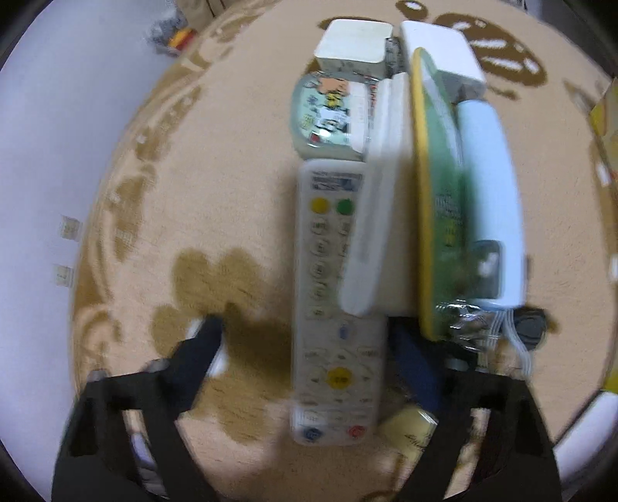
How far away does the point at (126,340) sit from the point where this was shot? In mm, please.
164 mm
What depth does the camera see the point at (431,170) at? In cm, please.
7.5 cm
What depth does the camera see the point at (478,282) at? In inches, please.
3.2 in
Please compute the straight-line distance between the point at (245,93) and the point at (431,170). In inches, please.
6.4 in
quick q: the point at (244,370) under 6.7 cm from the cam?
nope
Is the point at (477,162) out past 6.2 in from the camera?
nope
